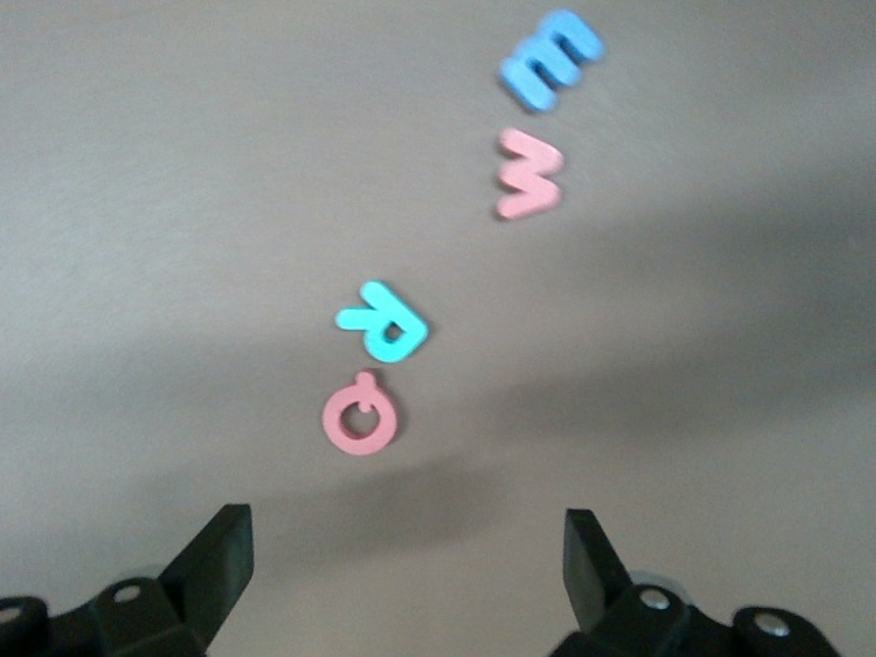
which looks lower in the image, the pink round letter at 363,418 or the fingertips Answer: the fingertips
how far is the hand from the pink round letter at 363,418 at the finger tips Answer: 8.8 centimetres
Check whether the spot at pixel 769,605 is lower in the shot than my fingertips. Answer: yes
